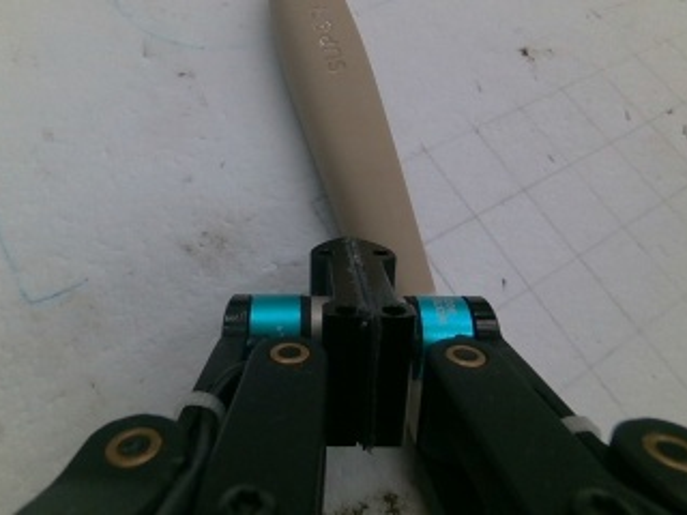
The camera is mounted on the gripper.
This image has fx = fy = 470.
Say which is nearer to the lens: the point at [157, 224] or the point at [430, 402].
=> the point at [430, 402]
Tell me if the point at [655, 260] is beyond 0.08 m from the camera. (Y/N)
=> Y
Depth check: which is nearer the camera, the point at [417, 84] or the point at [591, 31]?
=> the point at [417, 84]
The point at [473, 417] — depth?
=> 0.059 m
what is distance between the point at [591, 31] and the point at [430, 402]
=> 0.168 m
